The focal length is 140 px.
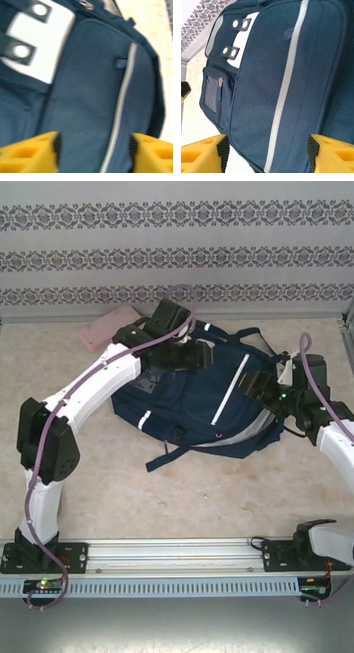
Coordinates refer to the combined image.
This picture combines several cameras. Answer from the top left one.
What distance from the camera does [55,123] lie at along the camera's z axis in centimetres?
17.3

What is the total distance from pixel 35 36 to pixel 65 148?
0.468ft

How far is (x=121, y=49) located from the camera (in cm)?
22.4

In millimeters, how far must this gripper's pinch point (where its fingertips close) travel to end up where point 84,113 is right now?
99

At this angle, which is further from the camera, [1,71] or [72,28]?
[72,28]

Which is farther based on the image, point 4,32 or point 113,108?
point 113,108

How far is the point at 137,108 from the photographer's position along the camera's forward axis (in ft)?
0.77

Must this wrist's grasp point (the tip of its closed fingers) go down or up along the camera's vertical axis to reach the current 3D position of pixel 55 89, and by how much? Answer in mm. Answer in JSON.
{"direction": "up", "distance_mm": 31}

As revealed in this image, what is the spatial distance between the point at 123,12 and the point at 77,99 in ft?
1.02

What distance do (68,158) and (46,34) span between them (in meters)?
0.16

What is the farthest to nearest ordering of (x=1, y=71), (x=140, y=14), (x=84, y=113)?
1. (x=140, y=14)
2. (x=84, y=113)
3. (x=1, y=71)

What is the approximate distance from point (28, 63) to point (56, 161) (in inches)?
4.59

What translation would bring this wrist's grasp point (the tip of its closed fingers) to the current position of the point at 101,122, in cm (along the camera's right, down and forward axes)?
(1.6, 1.7, 11.1)

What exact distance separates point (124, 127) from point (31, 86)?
14.7cm

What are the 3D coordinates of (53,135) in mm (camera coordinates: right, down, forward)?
(-20, 29, 85)

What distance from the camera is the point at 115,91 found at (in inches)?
8.68

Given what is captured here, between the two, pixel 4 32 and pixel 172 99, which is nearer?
pixel 4 32

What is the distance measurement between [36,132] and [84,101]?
70 mm

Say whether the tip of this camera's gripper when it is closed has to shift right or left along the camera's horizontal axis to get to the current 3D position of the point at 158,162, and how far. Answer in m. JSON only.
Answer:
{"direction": "right", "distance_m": 0.023}

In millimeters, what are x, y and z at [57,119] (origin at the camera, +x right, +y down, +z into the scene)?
(-35, 41, 175)

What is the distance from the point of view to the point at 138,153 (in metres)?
0.07

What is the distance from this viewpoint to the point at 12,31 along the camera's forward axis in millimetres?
164

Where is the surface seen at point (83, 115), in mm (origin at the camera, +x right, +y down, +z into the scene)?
(-4, 39, 191)

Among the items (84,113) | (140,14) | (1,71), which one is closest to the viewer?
(1,71)

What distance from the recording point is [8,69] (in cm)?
15.6

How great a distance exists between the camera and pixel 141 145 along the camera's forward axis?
0.07 meters

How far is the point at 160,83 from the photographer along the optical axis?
0.26 meters
